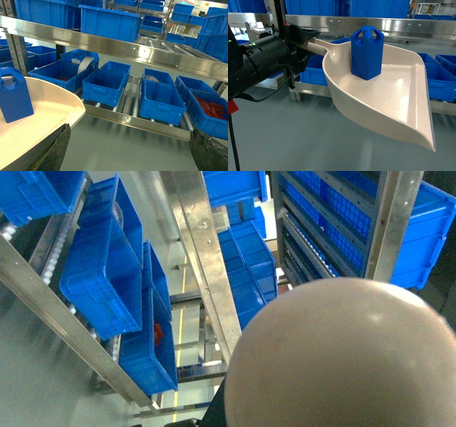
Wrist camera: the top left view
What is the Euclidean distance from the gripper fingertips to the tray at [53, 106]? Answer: 0.248 meters.
